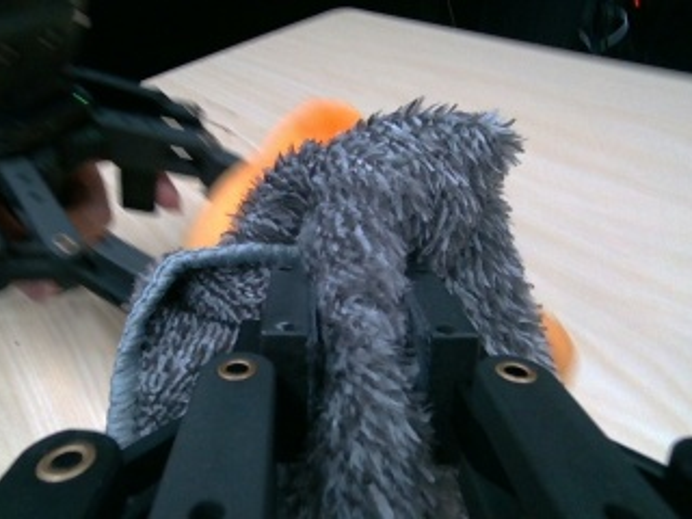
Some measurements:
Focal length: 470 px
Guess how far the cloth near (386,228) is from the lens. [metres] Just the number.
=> 0.091
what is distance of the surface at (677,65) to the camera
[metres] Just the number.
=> 1.648
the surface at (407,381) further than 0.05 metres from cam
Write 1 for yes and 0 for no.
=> 1
